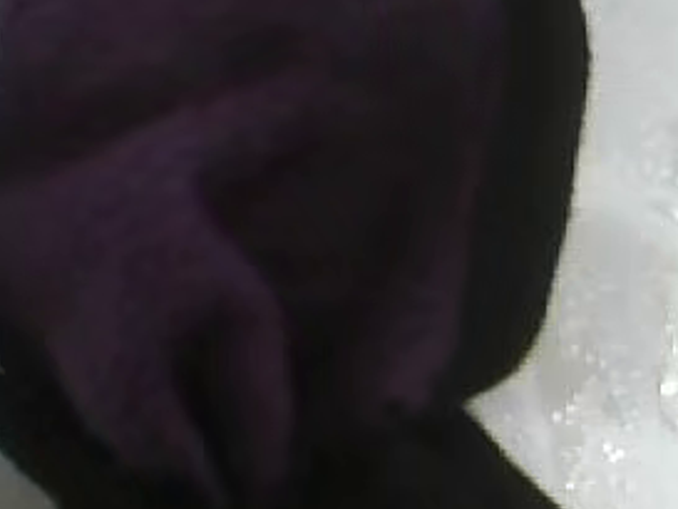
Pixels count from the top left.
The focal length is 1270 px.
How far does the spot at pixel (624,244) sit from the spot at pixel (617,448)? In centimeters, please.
3.0
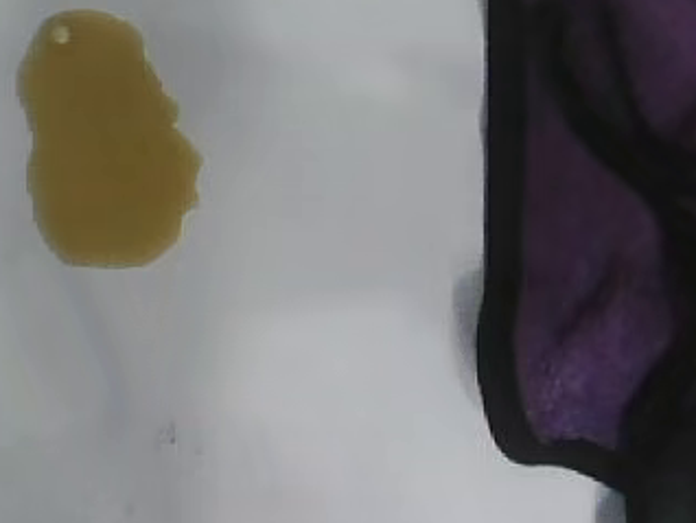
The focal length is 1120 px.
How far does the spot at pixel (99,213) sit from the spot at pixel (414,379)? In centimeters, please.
9.7
